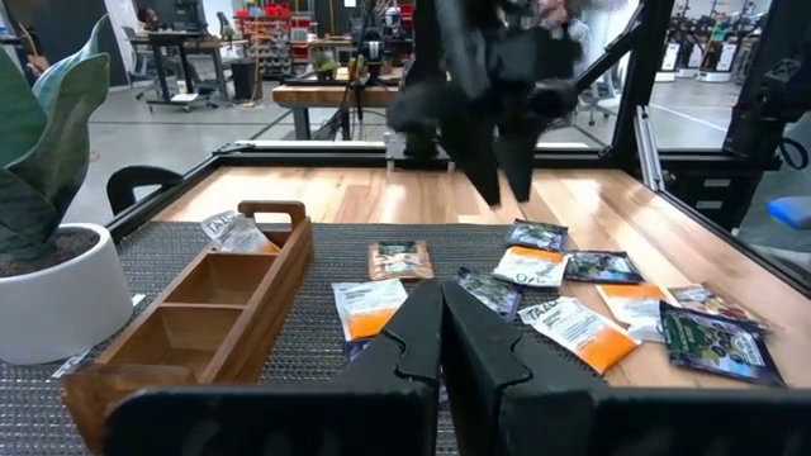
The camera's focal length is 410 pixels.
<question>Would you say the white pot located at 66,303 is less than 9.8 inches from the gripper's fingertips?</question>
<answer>No.</answer>
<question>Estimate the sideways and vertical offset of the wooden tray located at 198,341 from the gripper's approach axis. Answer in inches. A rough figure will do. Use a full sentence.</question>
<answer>In the gripper's own frame, pointing the fingers straight at the wooden tray located at 198,341 calls for a shift of 7 inches to the left and 5 inches down.</answer>
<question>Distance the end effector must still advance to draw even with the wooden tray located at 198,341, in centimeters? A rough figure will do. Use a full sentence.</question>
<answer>In the pointing direction, the distance still to close between the jaws and the wooden tray located at 198,341 is 16 centimeters.</answer>
